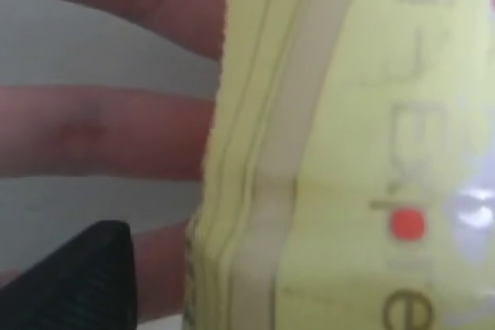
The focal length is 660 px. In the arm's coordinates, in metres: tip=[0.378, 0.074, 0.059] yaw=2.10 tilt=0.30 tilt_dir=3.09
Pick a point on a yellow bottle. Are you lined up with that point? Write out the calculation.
Yellow bottle: at (307, 299)
Where the gripper would land: (340, 263)
Error right in the picture ≈ -0.011 m
Error up in the picture ≈ 0.010 m, ignoring height (the point only appears below the landing spot because of the viewpoint)
Picture right, in the arm's axes = (cos(yaw), sin(yaw)) = (cos(2.10), sin(2.10)) = (-0.505, 0.863)
Picture up, in the arm's axes = (-sin(yaw), cos(yaw)) = (-0.863, -0.505)
Move = error right × picture right + error up × picture up = -0.011 × (-0.505, 0.863) + 0.010 × (-0.863, -0.505) = (-0.003, -0.015) m
Goal = tip + move = (0.378, 0.074) + (-0.003, -0.015) = (0.375, 0.059) m
Length of the move = √((-0.003)² + (-0.015)²) = 0.015 m
Lined up (within 0.02 m)? 0.015 < 0.02, so yes
